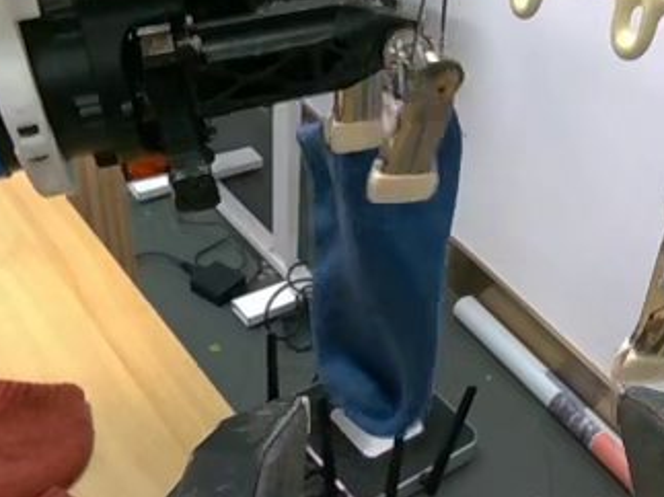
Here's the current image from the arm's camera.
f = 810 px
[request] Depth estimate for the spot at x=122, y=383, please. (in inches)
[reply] 16.6 inches
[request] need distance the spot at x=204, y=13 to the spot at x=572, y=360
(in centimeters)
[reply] 111.1 centimeters
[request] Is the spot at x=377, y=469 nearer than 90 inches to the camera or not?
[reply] yep
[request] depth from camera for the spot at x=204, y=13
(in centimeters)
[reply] 23.5 centimeters
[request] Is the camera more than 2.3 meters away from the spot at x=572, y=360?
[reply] nope
